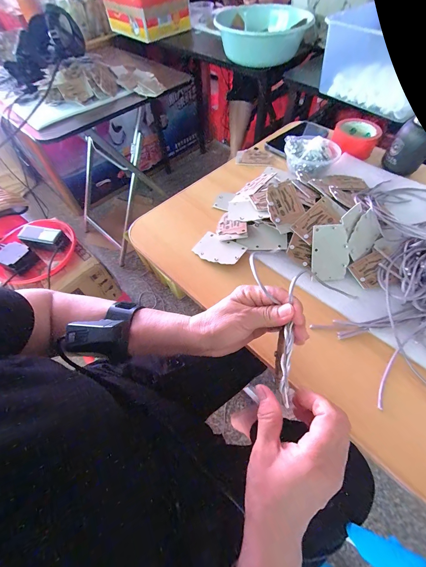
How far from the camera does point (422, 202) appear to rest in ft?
1.52

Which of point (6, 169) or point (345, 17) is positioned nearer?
point (345, 17)

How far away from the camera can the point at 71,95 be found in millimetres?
775

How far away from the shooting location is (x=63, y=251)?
732 millimetres

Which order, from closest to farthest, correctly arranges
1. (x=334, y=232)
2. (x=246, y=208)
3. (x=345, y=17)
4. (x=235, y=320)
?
(x=235, y=320) → (x=334, y=232) → (x=246, y=208) → (x=345, y=17)

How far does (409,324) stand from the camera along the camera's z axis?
0.33 m

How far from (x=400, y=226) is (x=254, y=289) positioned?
0.32 m

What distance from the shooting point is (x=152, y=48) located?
3.548 feet

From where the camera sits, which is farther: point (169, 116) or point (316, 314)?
point (169, 116)

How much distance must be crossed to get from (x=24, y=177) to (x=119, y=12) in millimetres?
1078

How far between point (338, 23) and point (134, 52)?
0.90m

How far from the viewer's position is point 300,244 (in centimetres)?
38.9

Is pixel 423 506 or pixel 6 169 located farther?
pixel 6 169

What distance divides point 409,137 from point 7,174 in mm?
2013

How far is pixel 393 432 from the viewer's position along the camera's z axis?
0.945ft

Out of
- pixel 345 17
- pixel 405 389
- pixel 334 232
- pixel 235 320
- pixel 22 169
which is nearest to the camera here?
pixel 235 320

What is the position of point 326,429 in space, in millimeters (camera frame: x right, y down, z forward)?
(92, 119, 198)

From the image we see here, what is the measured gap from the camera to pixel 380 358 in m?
0.32

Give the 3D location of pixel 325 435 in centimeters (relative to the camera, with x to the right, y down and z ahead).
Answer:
(9.1, 12.3, 19.6)

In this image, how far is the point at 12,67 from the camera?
2.605 feet

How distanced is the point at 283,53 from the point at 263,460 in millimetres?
1188

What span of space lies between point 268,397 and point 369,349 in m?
0.19

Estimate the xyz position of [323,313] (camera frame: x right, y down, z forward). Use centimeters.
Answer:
(16.2, 4.4, 35.5)
